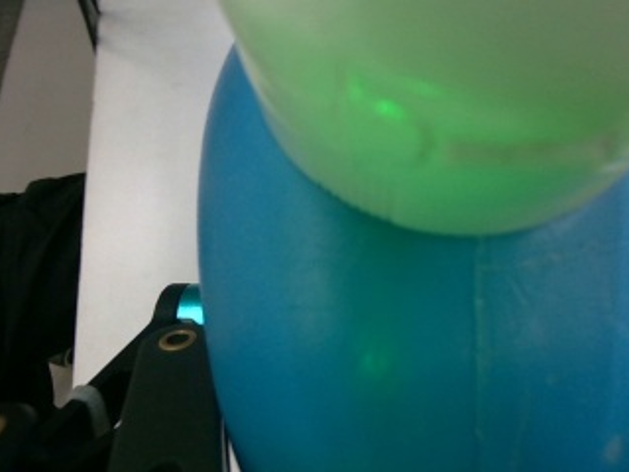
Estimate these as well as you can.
1. With the surface at [162, 246] as zero, what's the depth of the surface at [101, 40]? A rough figure will do.
0.08 m
2. From the camera, how far is the surface at [57, 331]? A rough figure will do.
0.41 m
3. Note to self: check how much farther the surface at [30, 185] is from the camera than the surface at [154, 101]. A rough figure will do.
0.14 m
4. What's the distance to the surface at [44, 294] from the camera position? A rough figure will do.
0.40 m
